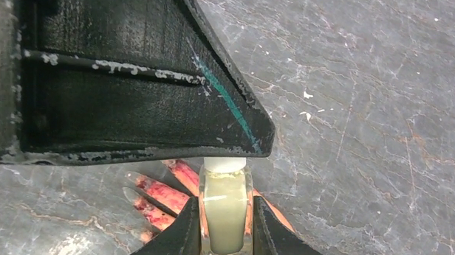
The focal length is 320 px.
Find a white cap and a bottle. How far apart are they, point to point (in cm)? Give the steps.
White cap: at (219, 165), depth: about 11.9 cm
Bottle: at (226, 188), depth: about 11.5 cm
Offset across the image: about 0.9 cm
Depth offset = 11.9 - 11.5 = 0.4 cm
Distance = sqrt(offset across the image^2 + depth offset^2) = sqrt(0.9^2 + 0.4^2) = 1.0 cm
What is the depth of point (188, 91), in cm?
9.7
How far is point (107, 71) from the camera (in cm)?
8.2
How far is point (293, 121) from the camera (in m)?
0.334
